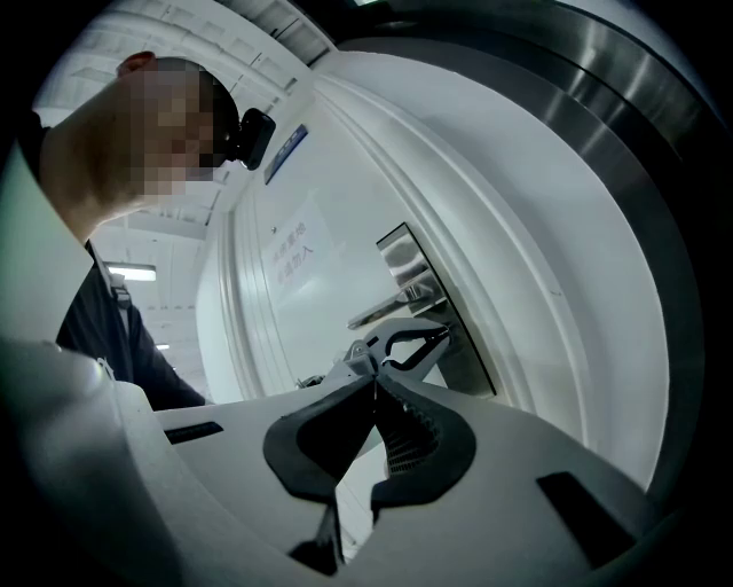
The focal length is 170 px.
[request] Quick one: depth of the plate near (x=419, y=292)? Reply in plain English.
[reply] The distance from the camera to the plate near (x=419, y=292) is 11.1 inches.
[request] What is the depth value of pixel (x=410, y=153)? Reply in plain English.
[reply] Pixel (x=410, y=153) lies at roughly 10.0 inches from the camera.
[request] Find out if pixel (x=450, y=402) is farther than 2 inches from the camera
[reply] Yes.
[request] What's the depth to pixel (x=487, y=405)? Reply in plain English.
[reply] Pixel (x=487, y=405) appears at a camera distance of 2.5 inches.
